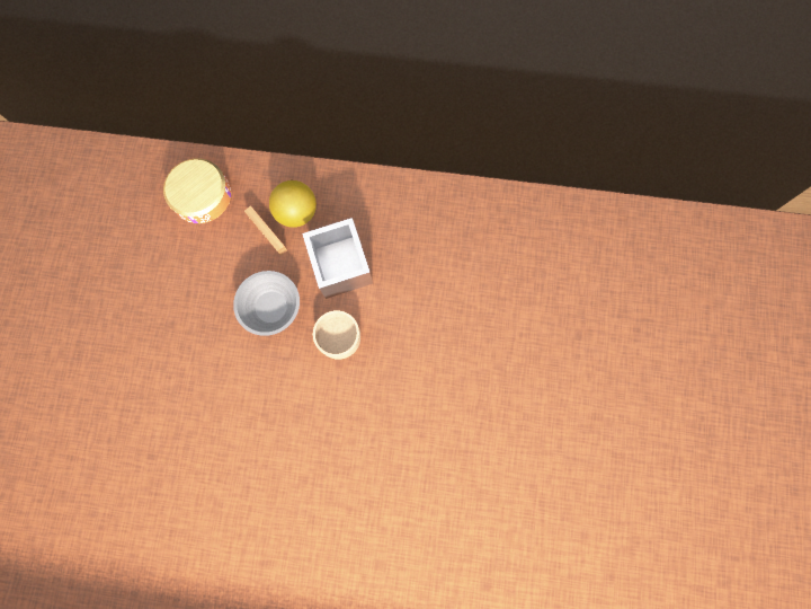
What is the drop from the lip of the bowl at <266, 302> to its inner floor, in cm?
2.4
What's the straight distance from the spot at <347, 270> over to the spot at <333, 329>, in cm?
8.4
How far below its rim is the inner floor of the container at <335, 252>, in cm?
4.9
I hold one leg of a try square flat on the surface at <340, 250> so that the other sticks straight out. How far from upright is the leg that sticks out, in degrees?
0
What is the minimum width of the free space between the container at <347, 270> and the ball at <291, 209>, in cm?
2.4
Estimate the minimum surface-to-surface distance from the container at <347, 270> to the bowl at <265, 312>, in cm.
2.9
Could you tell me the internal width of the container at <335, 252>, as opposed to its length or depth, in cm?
5.3
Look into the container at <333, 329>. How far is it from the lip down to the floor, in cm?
2.3
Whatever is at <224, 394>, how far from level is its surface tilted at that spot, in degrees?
0
